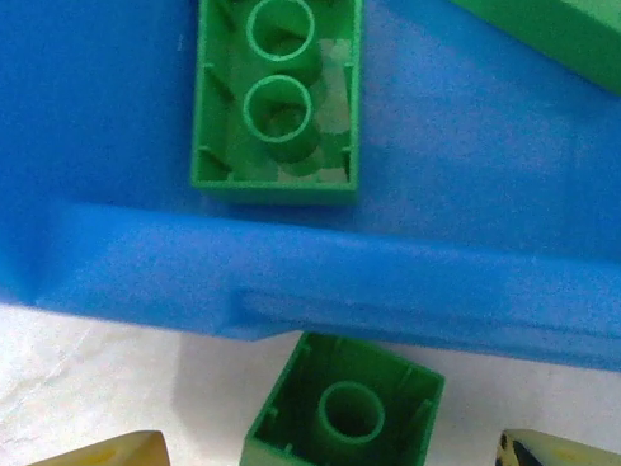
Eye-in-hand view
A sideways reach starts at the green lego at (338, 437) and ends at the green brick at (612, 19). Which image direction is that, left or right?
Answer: Right
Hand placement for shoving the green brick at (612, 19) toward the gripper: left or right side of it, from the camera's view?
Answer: Right
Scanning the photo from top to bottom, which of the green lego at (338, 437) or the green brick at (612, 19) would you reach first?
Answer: The green brick
